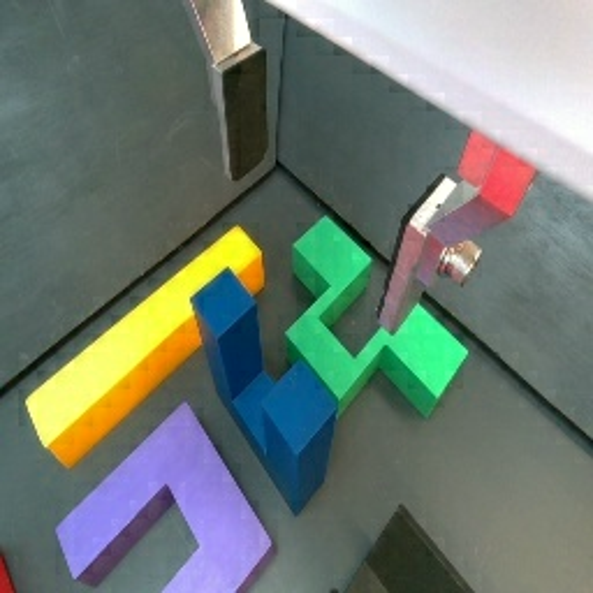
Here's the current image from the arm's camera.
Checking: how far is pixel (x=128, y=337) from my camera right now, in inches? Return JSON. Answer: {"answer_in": 11}
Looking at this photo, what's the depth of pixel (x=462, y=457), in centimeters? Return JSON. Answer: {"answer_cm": 28}
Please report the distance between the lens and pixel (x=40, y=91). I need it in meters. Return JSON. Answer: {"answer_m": 0.30}
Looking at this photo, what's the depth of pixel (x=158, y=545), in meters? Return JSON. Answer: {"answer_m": 0.25}
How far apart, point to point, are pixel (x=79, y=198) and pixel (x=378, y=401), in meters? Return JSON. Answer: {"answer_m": 0.29}
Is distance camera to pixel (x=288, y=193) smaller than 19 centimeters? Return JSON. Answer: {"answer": false}
